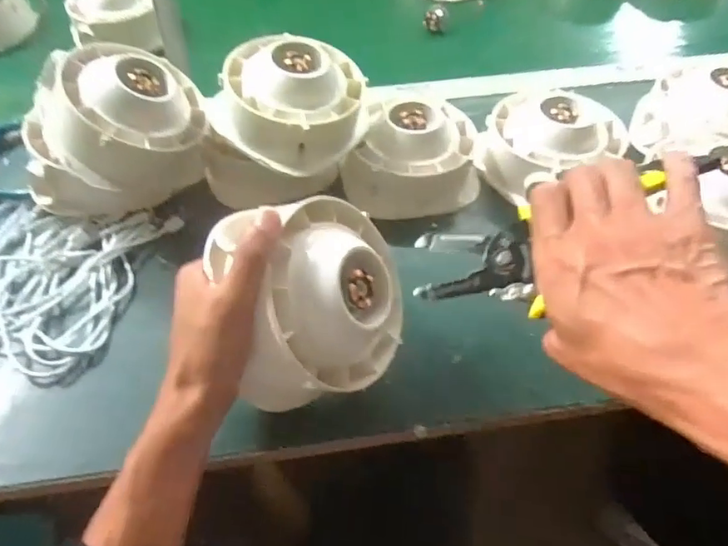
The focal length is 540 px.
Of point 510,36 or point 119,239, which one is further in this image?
point 510,36

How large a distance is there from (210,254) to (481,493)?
31.81 inches

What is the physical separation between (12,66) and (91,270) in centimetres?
50.4

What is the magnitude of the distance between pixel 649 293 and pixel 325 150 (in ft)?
1.063

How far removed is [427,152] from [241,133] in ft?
0.574

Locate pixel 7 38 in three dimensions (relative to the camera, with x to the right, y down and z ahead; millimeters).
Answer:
(-496, -327, 709)

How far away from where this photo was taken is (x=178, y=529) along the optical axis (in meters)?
0.297

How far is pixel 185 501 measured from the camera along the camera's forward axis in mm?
301

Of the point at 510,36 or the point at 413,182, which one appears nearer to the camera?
the point at 413,182

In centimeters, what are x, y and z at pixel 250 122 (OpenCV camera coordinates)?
(-10.6, -13.9, 49.0)

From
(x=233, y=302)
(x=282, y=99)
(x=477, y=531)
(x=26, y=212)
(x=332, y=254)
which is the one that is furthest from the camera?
(x=477, y=531)

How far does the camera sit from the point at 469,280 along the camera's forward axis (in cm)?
30.7

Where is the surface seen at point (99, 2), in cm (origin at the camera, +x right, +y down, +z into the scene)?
(-35.7, -36.6, 69.6)

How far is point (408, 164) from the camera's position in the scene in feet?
1.660

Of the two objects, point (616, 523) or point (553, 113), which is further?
point (616, 523)

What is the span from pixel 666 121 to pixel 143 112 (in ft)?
1.729

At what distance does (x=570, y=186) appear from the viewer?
0.961ft

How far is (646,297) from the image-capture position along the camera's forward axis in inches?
9.69

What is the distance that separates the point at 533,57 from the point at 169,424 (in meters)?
0.935

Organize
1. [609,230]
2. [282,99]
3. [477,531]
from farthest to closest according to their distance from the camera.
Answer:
[477,531] → [282,99] → [609,230]

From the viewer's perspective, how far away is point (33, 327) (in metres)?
0.428

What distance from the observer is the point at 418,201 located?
0.531 metres

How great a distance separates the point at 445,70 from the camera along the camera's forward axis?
1.018 m
